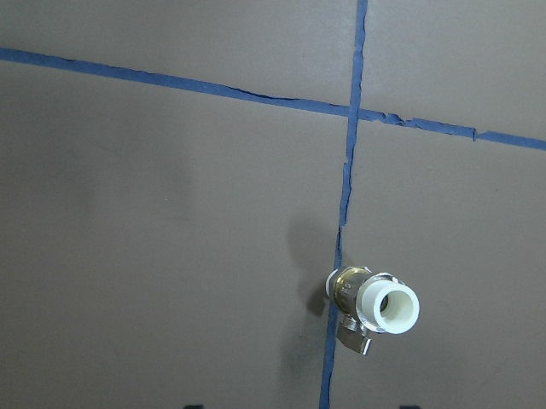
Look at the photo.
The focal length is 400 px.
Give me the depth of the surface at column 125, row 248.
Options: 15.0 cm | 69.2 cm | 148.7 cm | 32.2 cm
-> 32.2 cm
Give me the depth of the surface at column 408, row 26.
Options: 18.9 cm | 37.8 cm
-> 37.8 cm
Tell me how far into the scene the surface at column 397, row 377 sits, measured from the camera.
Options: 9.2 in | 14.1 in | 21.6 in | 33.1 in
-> 14.1 in
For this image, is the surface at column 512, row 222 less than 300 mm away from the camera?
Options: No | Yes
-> No
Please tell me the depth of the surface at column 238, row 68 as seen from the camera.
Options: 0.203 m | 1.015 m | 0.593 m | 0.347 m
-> 0.347 m
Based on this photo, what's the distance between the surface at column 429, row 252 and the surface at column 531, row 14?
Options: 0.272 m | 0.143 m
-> 0.272 m
